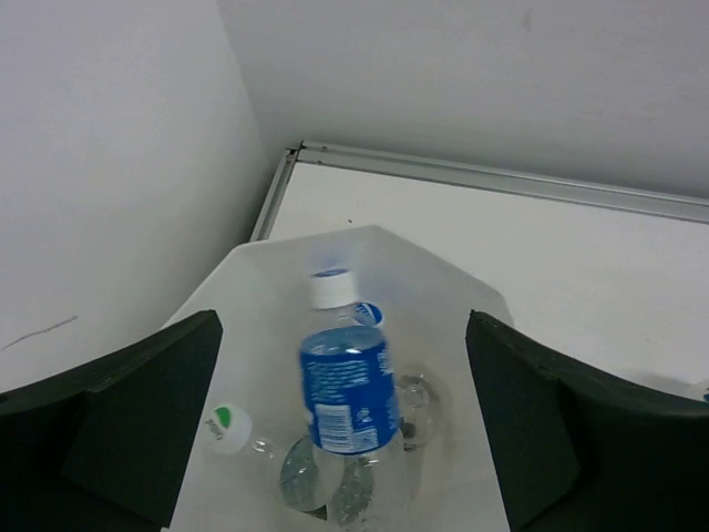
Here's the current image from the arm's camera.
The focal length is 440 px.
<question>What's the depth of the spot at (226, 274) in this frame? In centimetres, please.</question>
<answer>26.2 centimeters.</answer>
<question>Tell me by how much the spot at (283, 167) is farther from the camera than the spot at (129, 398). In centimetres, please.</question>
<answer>61.2 centimeters.</answer>
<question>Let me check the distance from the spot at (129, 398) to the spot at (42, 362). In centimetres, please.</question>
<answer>37.1 centimeters.</answer>
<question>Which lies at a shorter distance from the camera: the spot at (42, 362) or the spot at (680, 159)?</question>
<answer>The spot at (42, 362).</answer>
